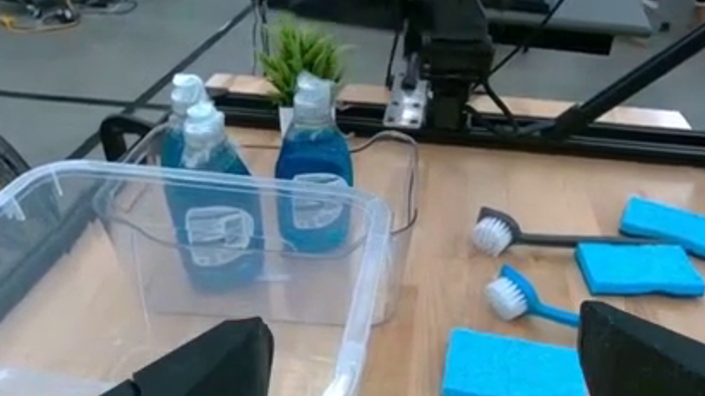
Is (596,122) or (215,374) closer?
(215,374)

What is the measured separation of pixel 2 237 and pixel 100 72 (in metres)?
3.25

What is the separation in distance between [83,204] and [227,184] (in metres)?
0.11

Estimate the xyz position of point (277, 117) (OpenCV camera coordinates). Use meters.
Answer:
(-0.103, -0.109, 0.771)

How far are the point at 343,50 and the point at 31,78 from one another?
312.1cm

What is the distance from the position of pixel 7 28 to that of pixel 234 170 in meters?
4.32

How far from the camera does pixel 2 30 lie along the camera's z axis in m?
3.91

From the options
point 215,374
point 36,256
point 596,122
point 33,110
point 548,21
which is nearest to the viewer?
point 215,374

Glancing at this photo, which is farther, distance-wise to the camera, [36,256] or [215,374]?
[36,256]

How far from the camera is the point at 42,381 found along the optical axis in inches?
9.49

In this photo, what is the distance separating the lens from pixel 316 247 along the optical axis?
39.9 cm

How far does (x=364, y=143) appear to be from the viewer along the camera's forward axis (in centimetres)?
73.9

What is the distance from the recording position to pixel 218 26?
4.02 meters

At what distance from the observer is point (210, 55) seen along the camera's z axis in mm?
3503

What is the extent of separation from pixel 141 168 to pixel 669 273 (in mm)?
461

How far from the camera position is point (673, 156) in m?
0.70

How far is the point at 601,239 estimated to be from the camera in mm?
538

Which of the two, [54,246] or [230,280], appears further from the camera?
[230,280]

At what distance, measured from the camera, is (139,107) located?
2.87 m

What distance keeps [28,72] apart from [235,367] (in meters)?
3.74

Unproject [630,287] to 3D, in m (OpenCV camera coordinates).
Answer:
(0.251, 0.081, 0.489)

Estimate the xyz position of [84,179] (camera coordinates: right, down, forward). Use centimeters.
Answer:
(-18.7, -1.3, 39.5)

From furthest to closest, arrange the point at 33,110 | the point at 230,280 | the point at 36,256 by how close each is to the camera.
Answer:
1. the point at 33,110
2. the point at 230,280
3. the point at 36,256
